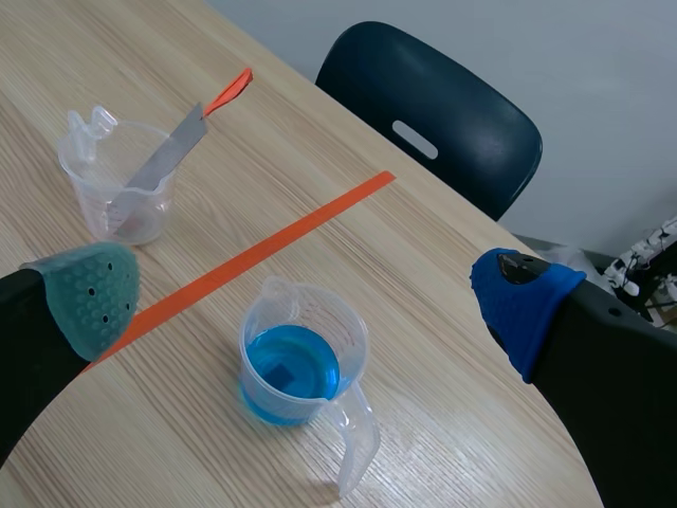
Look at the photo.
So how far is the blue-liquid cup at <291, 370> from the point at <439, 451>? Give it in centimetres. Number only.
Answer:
15.0
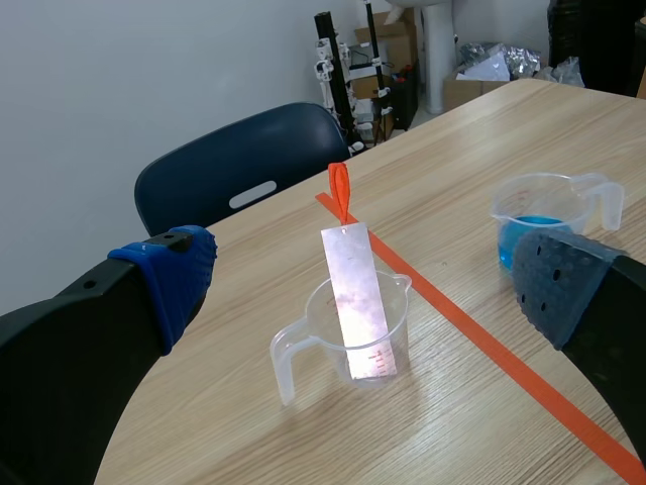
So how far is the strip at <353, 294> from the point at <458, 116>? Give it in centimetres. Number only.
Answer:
54.9
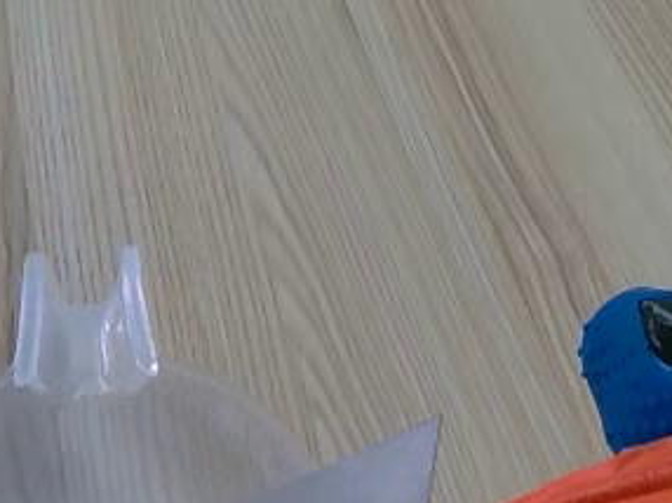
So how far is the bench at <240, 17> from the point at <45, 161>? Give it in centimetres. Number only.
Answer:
11.0
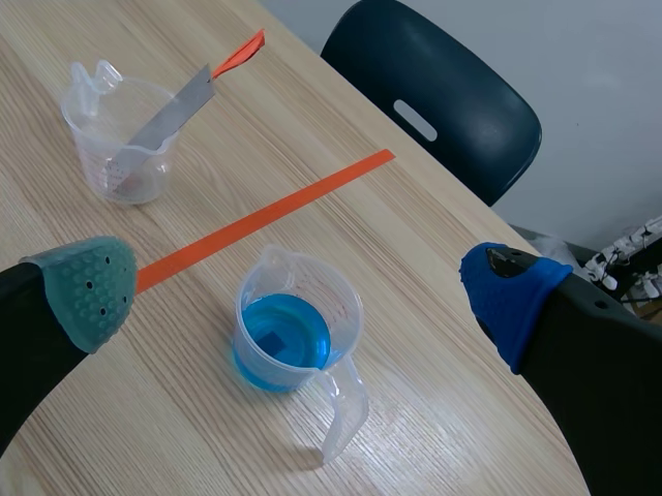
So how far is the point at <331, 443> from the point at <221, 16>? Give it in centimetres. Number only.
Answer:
63.7
